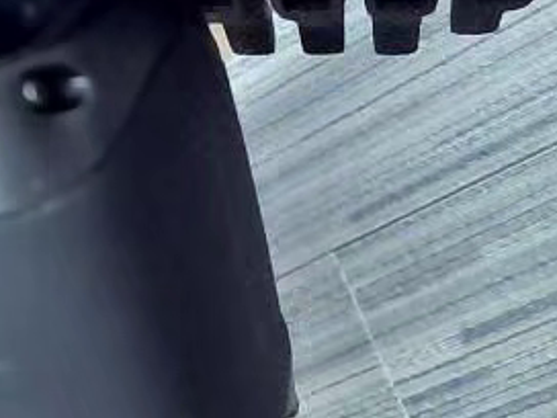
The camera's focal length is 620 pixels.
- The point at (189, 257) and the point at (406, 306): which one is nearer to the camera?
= point at (189, 257)
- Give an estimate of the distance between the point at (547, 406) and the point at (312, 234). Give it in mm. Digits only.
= 257
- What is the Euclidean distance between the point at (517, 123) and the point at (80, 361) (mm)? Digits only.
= 541
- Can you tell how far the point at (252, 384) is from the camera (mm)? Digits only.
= 83
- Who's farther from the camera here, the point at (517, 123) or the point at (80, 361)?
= point at (517, 123)
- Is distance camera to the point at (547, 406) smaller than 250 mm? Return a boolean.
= False
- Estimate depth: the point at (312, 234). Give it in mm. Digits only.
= 619
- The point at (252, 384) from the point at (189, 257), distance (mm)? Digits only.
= 23
